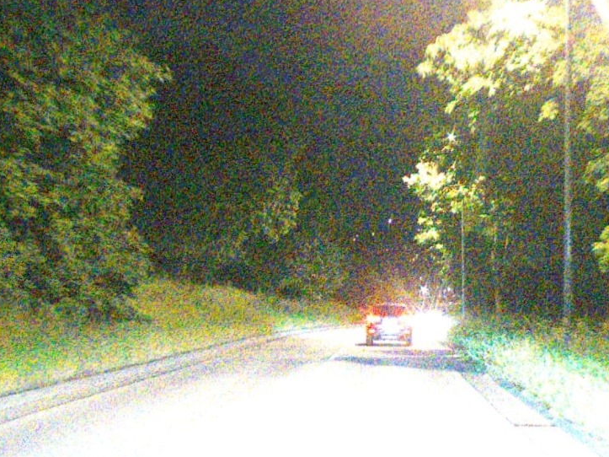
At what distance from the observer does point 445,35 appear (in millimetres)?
27714

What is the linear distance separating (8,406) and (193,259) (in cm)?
3848

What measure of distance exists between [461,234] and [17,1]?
48953mm

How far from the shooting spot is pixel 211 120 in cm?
5466

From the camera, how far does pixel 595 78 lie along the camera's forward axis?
2520 centimetres

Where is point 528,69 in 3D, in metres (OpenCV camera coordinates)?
(4.15, -2.80, 25.17)

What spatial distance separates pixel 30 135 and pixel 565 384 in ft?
35.6

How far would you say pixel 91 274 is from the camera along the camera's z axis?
29.4m

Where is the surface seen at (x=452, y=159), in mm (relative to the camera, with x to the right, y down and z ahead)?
(5586, -2447, 51110)

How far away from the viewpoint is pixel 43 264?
93.7 feet

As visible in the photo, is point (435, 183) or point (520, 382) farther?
point (435, 183)

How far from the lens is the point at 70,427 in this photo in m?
16.5

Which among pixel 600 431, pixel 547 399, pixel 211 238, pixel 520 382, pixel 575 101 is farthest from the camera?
pixel 211 238

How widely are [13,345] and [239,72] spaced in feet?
120

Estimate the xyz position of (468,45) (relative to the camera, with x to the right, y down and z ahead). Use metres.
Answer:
(3.48, -3.66, 28.78)

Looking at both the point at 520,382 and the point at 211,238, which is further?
the point at 211,238

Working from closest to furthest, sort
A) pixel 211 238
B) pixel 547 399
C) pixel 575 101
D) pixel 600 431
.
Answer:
pixel 600 431, pixel 547 399, pixel 575 101, pixel 211 238

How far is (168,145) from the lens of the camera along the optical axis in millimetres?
53799

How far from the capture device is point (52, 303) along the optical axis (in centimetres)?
2858

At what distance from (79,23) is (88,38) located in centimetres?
35

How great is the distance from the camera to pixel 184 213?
5299 cm

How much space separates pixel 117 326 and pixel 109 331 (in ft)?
1.47

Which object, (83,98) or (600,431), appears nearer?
(600,431)
